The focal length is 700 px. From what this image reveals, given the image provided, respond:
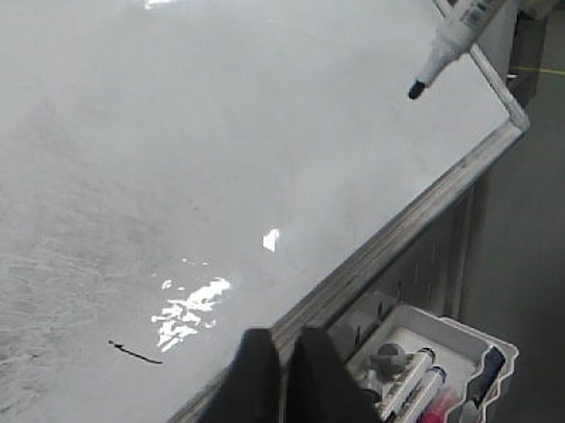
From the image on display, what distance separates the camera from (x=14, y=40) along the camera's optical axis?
0.32 metres

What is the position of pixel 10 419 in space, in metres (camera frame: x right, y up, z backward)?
(-0.097, -0.074, -0.254)

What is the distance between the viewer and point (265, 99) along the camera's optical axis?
0.41 meters

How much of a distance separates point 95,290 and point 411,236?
22.4cm

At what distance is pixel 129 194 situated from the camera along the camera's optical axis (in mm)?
326

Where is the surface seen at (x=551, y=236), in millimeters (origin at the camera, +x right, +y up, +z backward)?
(780, -73, -2037)

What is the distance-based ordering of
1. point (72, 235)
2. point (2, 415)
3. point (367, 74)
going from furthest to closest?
point (367, 74), point (72, 235), point (2, 415)

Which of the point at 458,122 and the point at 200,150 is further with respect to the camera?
the point at 458,122

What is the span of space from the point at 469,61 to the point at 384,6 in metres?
0.11

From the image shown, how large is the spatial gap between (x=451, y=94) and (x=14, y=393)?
42.0cm

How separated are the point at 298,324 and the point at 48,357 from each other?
131 millimetres

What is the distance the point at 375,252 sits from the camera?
42.4 centimetres

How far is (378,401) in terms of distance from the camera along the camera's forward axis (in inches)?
20.90

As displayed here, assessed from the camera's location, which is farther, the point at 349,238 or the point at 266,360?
the point at 349,238

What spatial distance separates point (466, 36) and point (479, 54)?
1.260ft

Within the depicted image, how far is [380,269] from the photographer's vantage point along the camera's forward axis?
16.35 inches

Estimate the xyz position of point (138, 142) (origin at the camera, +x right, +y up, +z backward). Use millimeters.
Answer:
(-71, 34, -340)

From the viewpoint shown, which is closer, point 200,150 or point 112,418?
point 112,418

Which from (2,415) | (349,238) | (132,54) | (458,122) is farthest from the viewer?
(458,122)

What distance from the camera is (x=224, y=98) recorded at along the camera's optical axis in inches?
15.44

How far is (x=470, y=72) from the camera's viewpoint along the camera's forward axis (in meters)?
0.61

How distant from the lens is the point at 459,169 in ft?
1.74

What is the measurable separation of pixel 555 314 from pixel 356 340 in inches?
52.71
